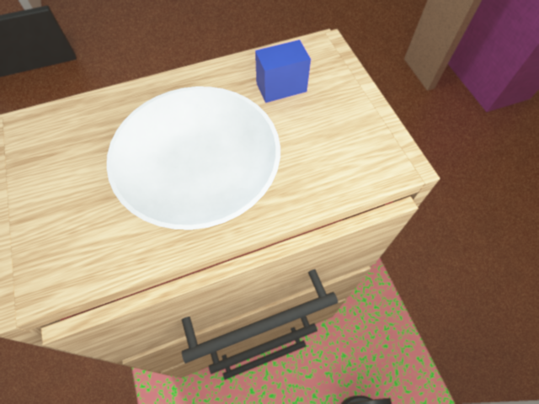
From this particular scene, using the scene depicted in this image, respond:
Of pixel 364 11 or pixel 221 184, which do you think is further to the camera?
pixel 364 11

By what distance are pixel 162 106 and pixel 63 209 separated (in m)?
0.11

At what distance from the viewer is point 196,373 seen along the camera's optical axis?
674 millimetres

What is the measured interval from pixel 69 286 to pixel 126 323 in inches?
2.01

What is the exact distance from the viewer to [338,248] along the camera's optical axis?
319 millimetres

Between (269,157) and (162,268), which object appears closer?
(162,268)

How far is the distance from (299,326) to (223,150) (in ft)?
1.42

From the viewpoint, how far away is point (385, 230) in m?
0.32

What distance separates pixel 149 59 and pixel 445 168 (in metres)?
1.53

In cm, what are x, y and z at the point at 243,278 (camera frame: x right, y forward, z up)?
(-2.0, 29.1, -5.9)

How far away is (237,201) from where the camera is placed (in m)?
0.27

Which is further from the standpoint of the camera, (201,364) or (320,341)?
(320,341)

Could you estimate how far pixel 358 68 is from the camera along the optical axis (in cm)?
35.1

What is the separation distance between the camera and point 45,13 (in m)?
1.69

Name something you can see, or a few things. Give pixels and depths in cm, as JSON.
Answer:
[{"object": "block", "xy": [282, 71], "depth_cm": 30.6}]

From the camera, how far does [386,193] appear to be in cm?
29.0

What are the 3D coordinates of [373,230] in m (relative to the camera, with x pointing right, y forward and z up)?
(0.085, 0.309, -0.023)

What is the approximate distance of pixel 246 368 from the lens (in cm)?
59.5
